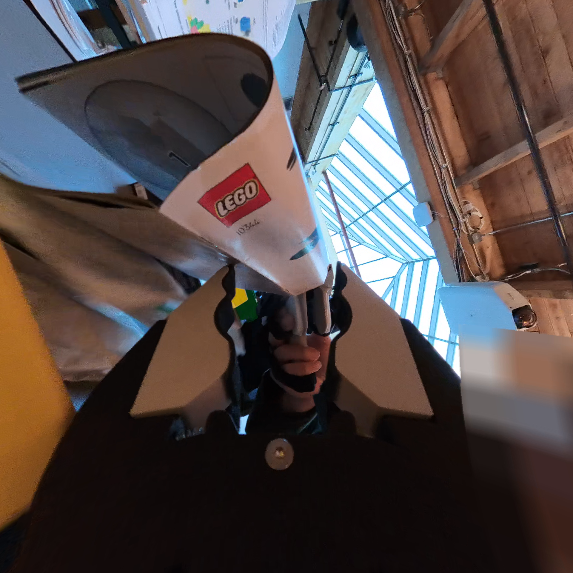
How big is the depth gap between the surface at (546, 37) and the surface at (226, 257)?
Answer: 161.4 cm
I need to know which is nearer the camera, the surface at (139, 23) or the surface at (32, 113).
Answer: the surface at (32, 113)
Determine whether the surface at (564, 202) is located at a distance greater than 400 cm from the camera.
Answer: no
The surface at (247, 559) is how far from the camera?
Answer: 3.8 cm
